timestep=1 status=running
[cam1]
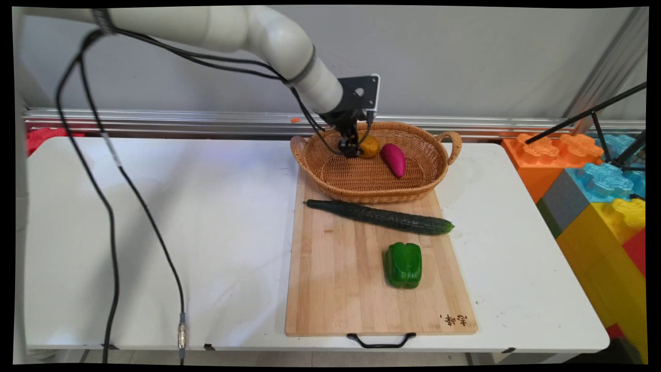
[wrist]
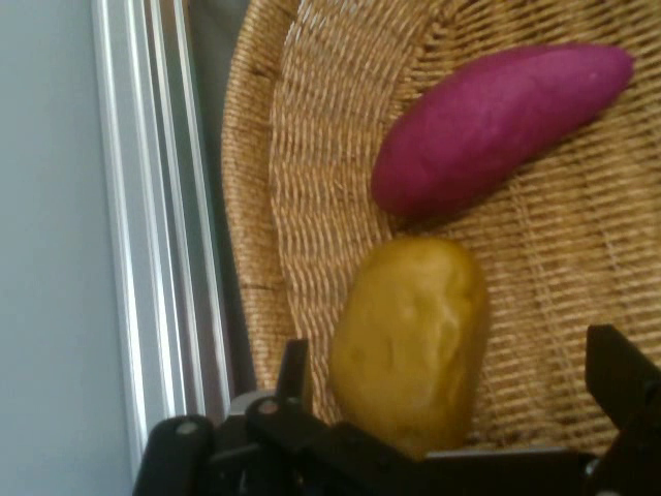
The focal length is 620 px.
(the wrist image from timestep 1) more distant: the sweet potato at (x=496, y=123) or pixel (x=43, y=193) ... Pixel (x=43, y=193)
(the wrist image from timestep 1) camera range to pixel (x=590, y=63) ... 0.237 m
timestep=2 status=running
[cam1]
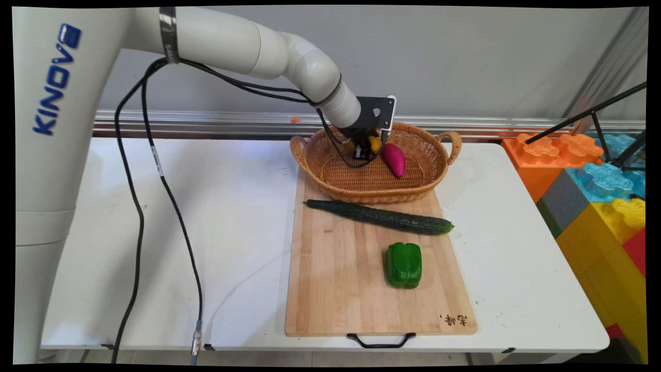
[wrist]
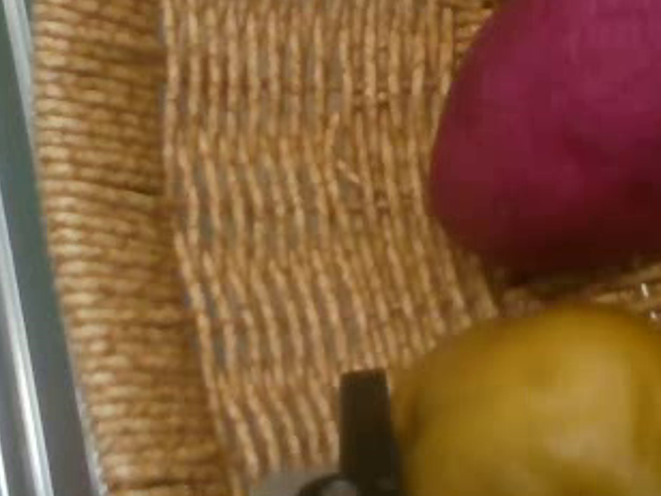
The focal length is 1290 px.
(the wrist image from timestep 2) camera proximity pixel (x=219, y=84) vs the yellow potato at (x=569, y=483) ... The yellow potato at (x=569, y=483)
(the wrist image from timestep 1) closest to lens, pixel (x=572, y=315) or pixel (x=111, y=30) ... Pixel (x=572, y=315)
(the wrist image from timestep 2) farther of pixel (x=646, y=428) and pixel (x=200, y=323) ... Pixel (x=200, y=323)
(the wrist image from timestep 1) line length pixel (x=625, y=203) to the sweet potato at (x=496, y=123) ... 0.063 m
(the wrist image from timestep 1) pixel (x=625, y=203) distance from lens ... 0.253 m
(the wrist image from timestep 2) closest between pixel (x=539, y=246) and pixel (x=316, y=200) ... Pixel (x=539, y=246)
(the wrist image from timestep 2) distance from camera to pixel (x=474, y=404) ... 0.170 m
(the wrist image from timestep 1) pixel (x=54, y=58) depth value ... 0.520 m
